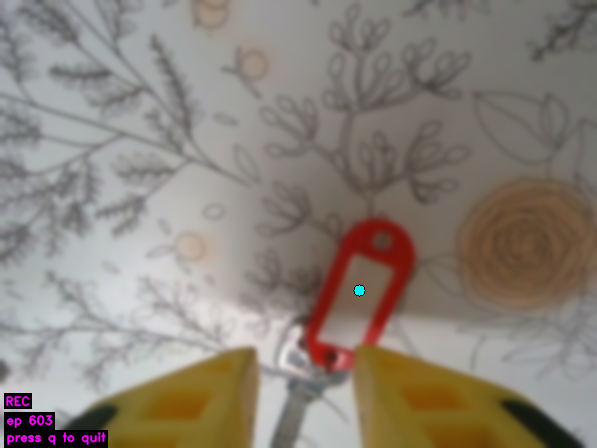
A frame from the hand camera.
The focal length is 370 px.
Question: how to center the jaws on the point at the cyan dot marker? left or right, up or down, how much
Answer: right: 1.6cm; up: 0.8cm

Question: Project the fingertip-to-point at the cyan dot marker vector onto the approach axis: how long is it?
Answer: 2.0cm

